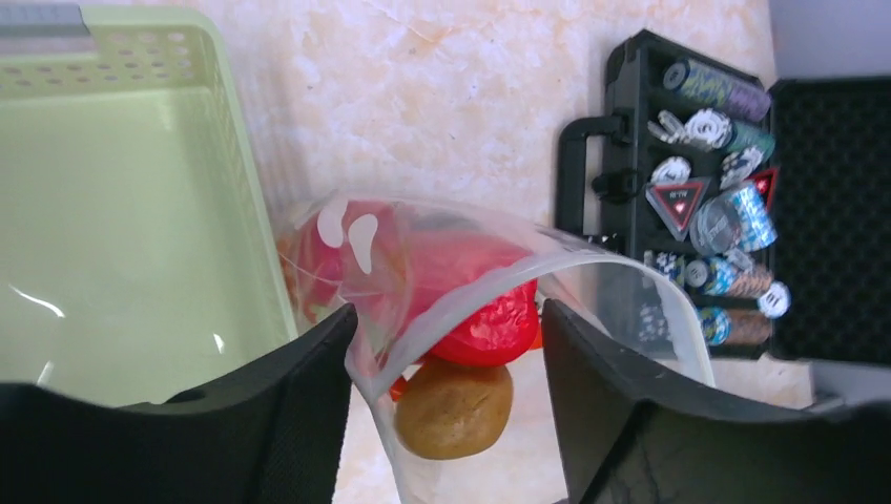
can u tell if the pale green basket at (143, 298) is left or right of gripper
A. left
B. right
=> A.
How far does the hand have to reach forward to get level with the pale green basket at (143, 298)?
A. 9.4 centimetres
B. 15.8 centimetres
=> A.
What distance lies between the food at (453, 406) and the tips of the gripper?
A. 20.2 centimetres
B. 4.5 centimetres
C. 2.1 centimetres
D. 9.5 centimetres
=> D.
